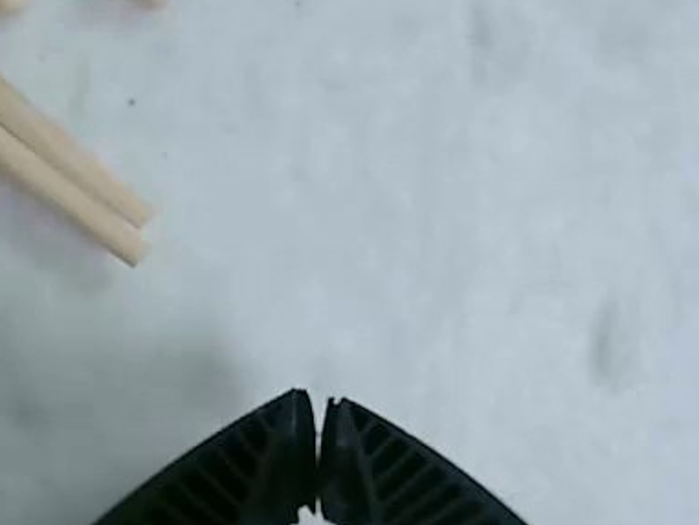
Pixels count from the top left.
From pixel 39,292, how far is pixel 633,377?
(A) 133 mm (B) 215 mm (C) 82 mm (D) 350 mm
(A)
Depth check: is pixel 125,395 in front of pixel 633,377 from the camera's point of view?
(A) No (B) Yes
(B)
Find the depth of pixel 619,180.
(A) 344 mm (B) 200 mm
(B)
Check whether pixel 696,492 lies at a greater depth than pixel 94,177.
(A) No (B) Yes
(B)
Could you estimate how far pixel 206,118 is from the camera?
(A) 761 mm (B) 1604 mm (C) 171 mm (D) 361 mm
(C)
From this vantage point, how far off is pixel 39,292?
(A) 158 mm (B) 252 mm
(A)
